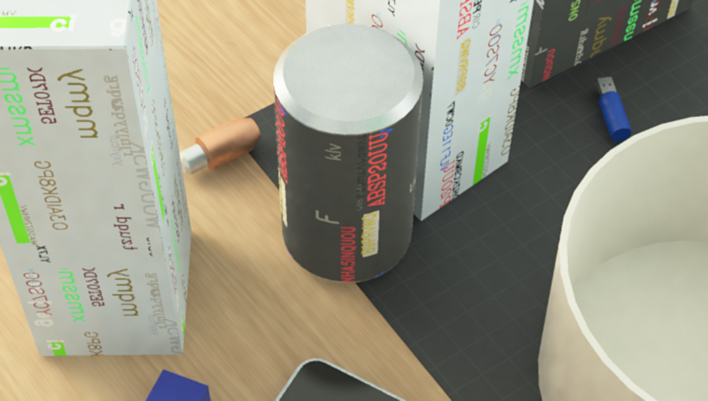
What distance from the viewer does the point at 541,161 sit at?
0.702m

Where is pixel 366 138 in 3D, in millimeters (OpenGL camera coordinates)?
(5, 27, -562)

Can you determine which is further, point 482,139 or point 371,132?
point 482,139

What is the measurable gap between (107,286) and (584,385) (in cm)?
21.2

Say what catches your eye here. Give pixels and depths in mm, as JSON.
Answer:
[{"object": "plug", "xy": [220, 145], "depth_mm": 684}]

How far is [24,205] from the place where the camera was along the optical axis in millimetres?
532

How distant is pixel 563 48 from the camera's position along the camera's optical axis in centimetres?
72.4

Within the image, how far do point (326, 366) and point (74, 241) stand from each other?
0.137 meters

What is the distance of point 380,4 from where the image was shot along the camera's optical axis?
59.3cm

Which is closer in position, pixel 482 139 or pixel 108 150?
pixel 108 150

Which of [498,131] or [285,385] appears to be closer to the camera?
[285,385]

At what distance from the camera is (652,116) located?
0.722 meters

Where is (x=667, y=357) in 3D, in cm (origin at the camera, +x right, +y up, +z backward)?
(15.0, -7.5, -62.5)

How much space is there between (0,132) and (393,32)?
0.189 m

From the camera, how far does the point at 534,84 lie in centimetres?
73.4

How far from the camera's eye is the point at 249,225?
0.676 m

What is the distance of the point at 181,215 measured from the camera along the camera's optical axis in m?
0.629

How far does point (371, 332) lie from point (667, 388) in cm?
14.3
